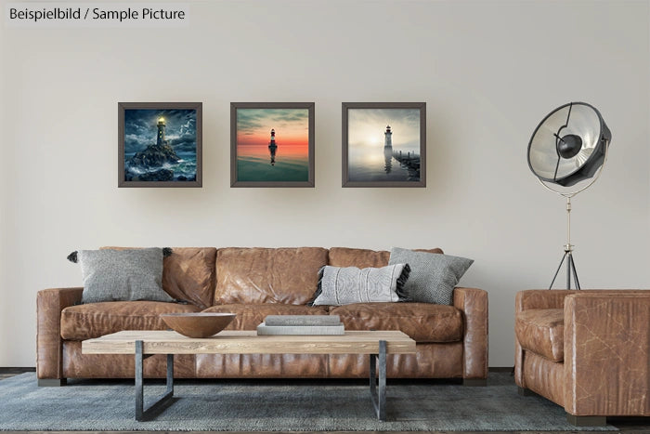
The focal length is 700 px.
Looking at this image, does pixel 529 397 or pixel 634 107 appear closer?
pixel 529 397

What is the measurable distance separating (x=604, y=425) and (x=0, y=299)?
4115 mm

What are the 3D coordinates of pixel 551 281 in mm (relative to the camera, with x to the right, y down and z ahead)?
(1655, 469, 5098)

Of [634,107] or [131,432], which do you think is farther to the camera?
[634,107]

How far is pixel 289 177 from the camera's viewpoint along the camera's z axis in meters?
5.03

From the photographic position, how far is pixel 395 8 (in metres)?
5.20

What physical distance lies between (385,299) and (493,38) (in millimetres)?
2228

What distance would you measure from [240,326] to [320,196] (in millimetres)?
1440

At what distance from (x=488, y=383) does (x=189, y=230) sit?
7.74 ft

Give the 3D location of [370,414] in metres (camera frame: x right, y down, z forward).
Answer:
(0.21, 0.92, 3.25)

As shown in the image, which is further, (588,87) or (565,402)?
(588,87)

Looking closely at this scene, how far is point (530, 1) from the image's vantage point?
520 centimetres

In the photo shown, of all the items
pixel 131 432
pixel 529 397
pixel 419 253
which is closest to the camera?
pixel 131 432

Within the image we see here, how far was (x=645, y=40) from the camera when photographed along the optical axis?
520 cm

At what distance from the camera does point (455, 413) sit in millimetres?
3314

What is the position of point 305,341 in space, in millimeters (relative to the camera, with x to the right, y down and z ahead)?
(-84, 524, 2934)

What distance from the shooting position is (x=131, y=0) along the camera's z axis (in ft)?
17.1

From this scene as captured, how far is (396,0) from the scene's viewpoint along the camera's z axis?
5207 millimetres

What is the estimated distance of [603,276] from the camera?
16.7 feet

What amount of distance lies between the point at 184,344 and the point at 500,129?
315cm

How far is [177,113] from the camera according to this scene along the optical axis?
5.03 meters

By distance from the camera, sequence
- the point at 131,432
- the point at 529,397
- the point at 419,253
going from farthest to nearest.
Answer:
the point at 419,253 > the point at 529,397 > the point at 131,432

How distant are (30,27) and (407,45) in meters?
2.80
